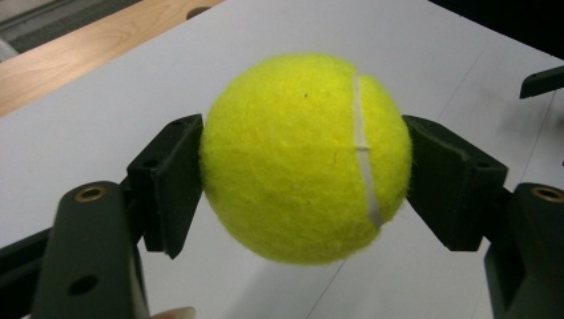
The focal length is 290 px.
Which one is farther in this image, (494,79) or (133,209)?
(494,79)

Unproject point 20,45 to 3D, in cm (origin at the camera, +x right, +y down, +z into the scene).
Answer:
(-114.1, -49.8, 125.3)

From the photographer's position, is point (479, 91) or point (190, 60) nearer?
point (190, 60)

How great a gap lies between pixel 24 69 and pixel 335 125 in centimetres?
39.7

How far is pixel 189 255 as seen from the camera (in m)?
0.206

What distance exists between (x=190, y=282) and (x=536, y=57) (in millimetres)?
496

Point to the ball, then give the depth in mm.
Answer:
(303, 157), 61 mm

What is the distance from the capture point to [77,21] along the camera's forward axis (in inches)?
54.35

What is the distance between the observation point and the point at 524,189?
72 mm

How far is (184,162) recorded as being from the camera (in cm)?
8.4

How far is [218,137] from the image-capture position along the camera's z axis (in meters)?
0.071

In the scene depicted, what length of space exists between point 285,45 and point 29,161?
0.272 metres

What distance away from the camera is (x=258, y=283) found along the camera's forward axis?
0.200 metres

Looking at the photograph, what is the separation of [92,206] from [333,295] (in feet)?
0.581

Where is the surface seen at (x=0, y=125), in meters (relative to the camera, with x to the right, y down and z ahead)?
(-0.244, -0.030, 0.249)

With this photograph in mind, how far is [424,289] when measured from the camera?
0.210 m

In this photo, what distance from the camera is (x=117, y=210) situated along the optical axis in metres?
0.066

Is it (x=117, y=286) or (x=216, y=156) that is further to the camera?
(x=216, y=156)
